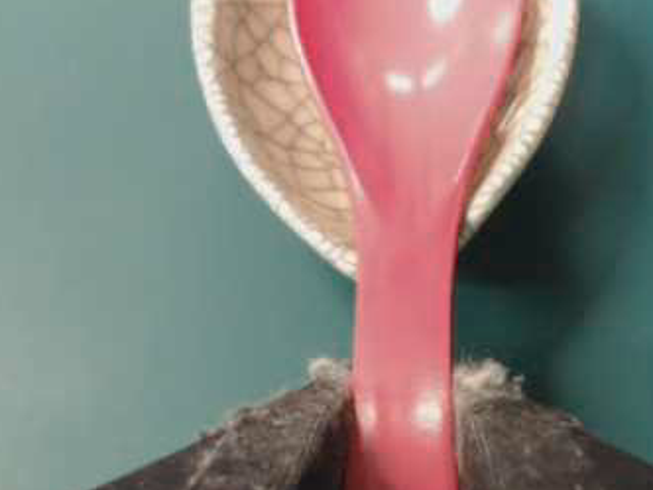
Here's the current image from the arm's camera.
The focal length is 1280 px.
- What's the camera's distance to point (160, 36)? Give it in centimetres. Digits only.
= 25.6
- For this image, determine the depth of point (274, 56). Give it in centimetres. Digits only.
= 23.0
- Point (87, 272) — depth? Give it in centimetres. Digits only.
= 22.6
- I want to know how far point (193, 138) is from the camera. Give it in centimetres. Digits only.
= 24.1
